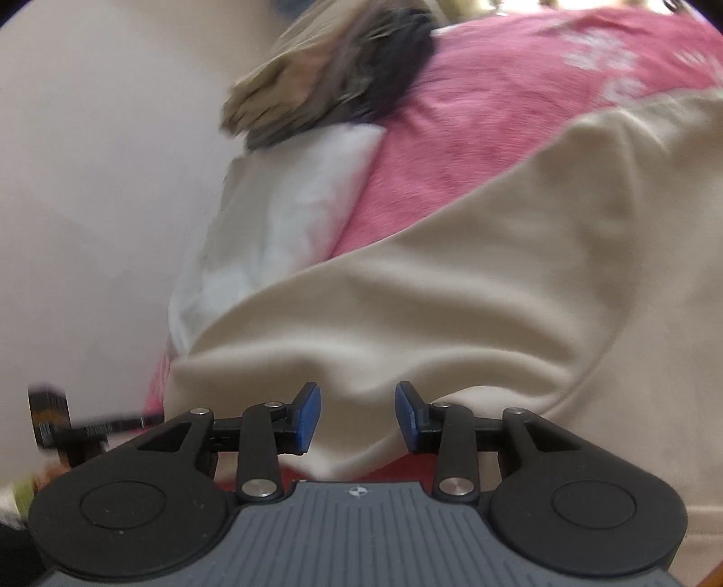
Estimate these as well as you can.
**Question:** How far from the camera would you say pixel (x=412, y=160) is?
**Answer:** about 11.3 inches

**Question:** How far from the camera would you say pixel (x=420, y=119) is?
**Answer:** about 11.8 inches

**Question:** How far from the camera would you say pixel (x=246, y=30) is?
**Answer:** about 36.1 inches

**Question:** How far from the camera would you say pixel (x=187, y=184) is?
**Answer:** about 40.3 inches

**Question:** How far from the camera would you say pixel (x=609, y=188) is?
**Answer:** about 5.7 inches

